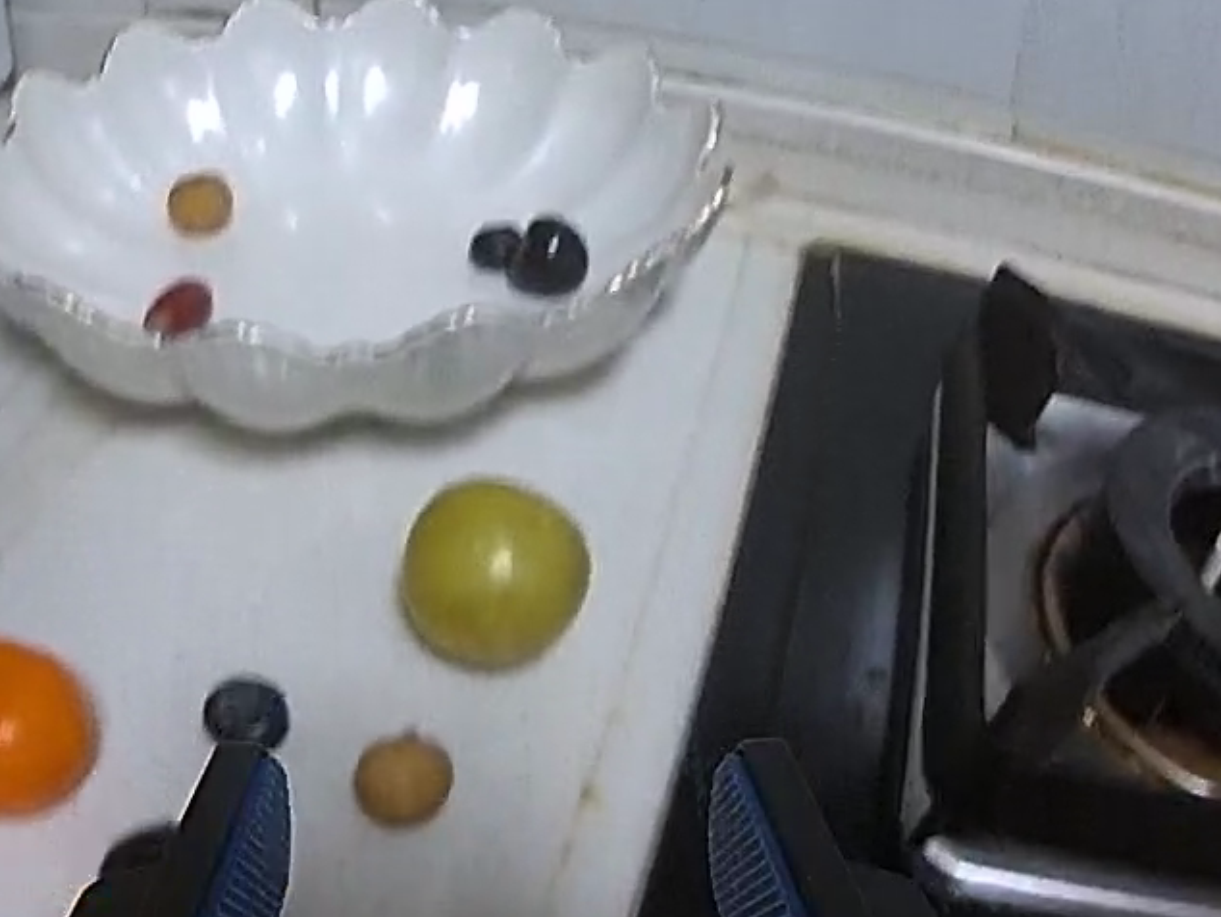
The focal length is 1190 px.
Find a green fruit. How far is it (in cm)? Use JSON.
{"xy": [497, 565], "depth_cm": 28.7}
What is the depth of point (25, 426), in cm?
38.6
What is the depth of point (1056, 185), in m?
0.480
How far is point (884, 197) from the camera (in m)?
0.511
